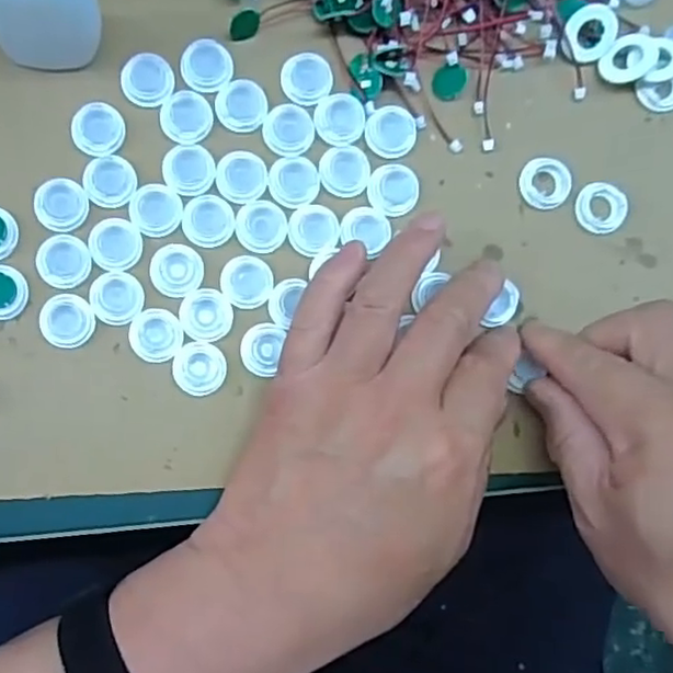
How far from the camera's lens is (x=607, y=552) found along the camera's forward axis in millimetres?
277

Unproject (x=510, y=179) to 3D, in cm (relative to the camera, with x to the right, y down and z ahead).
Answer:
(7.4, -6.8, 34.7)

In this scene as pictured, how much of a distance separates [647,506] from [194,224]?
0.205 meters

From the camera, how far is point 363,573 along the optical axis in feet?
0.840

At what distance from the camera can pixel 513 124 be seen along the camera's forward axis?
1.148 ft

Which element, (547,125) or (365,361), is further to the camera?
(547,125)

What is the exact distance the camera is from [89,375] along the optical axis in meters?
0.285

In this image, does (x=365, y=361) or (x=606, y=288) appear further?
(x=606, y=288)

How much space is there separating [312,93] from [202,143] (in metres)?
0.055

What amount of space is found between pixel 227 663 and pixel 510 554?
28.3 cm

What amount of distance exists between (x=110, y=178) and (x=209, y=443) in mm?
123

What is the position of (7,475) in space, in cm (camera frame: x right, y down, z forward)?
(-14.0, 5.9, 27.0)

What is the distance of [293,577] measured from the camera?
0.250 metres

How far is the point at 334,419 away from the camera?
265 millimetres

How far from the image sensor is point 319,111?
32.7cm

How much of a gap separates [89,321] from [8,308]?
34mm

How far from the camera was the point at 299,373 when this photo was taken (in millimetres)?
275

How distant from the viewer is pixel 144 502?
284 millimetres

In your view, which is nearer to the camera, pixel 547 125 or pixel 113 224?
pixel 113 224

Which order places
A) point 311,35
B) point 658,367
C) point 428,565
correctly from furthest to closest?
point 311,35 > point 658,367 > point 428,565

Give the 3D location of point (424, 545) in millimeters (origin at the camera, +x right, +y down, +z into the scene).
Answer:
(30, 77, 257)

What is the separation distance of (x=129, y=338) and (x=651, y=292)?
0.784ft

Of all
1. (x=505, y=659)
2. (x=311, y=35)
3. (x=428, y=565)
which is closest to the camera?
(x=428, y=565)
